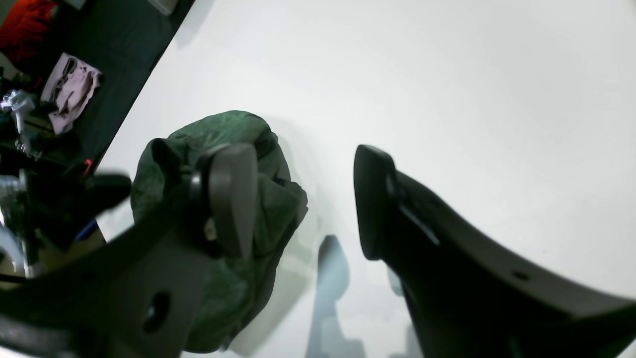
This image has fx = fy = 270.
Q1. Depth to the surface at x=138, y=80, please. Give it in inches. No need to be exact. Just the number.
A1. 20

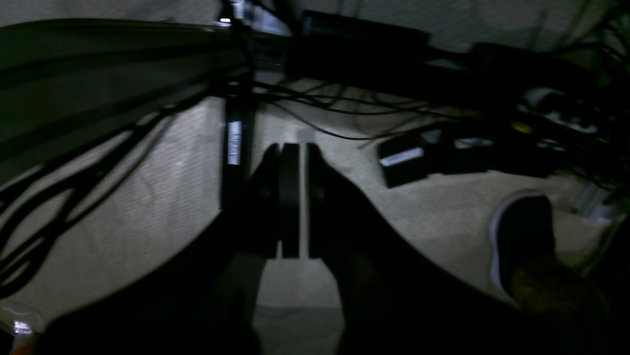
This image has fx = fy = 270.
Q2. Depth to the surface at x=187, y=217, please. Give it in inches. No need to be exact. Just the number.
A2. 25

